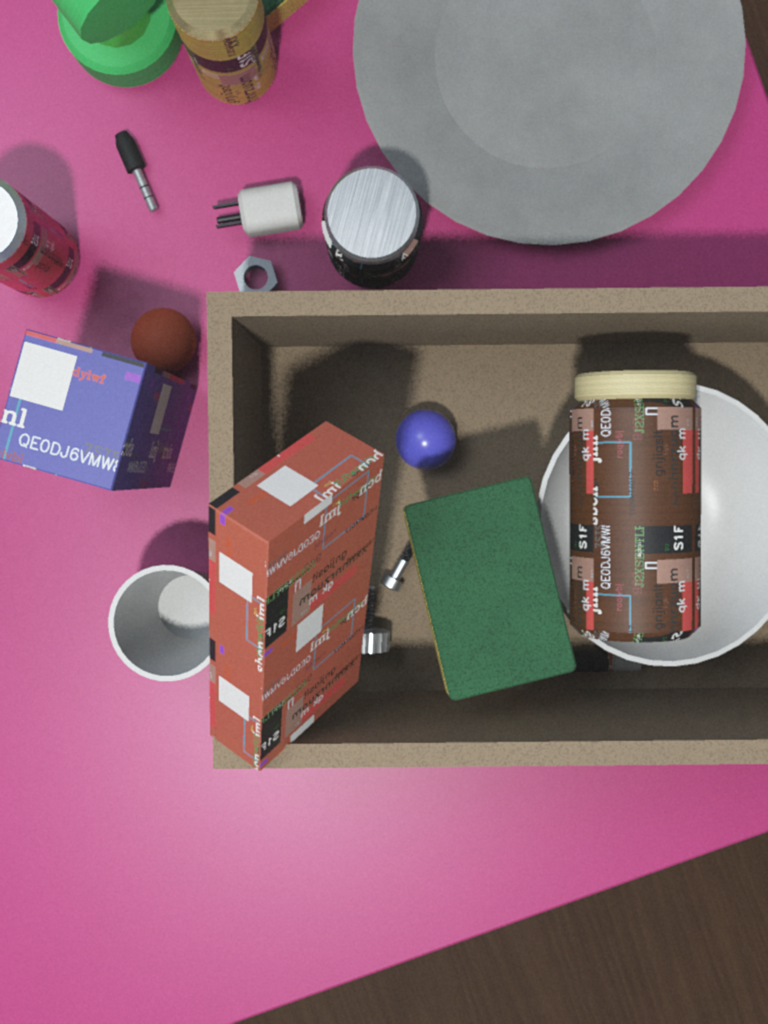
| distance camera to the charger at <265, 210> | 825 mm. |
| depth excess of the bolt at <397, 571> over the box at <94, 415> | 176 mm. |
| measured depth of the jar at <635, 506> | 684 mm. |
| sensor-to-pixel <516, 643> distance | 722 mm. |
